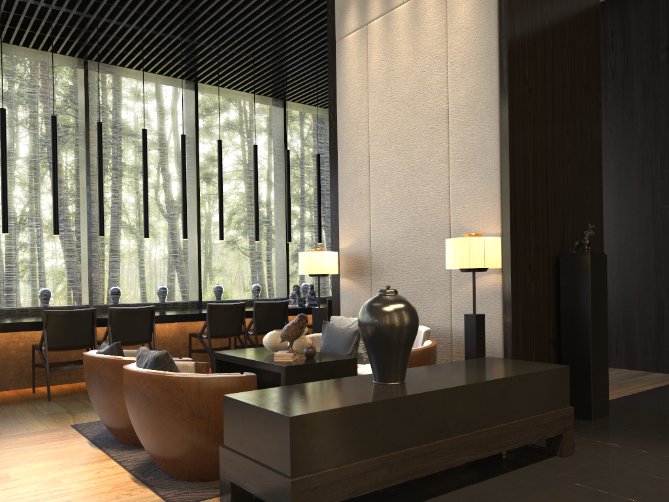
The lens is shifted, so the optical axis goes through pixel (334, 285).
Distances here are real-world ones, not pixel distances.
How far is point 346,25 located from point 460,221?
2417 millimetres

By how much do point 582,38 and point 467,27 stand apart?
1.03 metres

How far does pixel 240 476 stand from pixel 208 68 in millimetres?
6579

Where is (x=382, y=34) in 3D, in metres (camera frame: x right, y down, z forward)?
(0.43, -2.22, 5.13)

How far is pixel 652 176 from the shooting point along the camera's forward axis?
244 inches

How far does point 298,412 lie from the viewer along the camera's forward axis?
2.29 meters

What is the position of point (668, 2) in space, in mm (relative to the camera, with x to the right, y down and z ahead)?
(3487, -2952, 6036)

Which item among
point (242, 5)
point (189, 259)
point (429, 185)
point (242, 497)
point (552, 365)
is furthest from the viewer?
point (189, 259)

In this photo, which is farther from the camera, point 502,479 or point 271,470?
point 502,479

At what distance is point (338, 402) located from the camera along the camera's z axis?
8.08 feet

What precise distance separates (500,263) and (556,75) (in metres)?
1.63

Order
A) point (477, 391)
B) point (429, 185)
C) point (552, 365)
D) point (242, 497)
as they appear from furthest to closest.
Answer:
point (429, 185) > point (552, 365) > point (477, 391) > point (242, 497)

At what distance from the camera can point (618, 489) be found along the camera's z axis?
2.81 meters

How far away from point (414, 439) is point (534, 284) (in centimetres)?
207

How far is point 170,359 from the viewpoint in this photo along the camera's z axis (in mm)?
3002

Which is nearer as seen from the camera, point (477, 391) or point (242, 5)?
point (477, 391)

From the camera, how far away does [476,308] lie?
434cm

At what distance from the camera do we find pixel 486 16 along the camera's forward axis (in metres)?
4.22

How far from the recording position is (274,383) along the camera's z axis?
4674 millimetres

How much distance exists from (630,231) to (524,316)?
3045 mm

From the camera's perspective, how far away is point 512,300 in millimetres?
4072

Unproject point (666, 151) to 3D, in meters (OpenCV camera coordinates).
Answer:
(3.49, -1.41, 6.08)

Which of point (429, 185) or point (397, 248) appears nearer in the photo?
point (429, 185)
